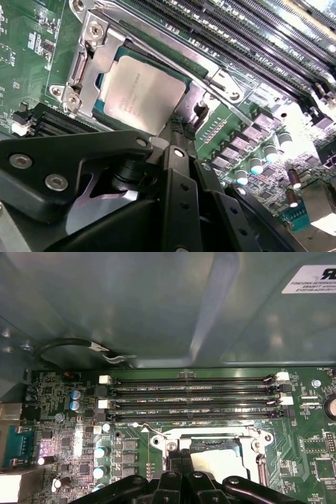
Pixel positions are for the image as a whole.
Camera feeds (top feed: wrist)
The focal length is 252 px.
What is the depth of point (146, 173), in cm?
11.0
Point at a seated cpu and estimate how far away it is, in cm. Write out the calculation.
Position in the image: (141, 95)
Edges: (104, 74), (173, 110)
Apparent size = √((173 − 104)² + (110 − 74)²) = 78 px
True size ≈ 4.4 cm
Depth = focal length × true size ÷ apparent size = 252 × 4.4 ÷ 78 = 14.2 cm
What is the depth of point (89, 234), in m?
0.066
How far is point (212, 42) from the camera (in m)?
0.122
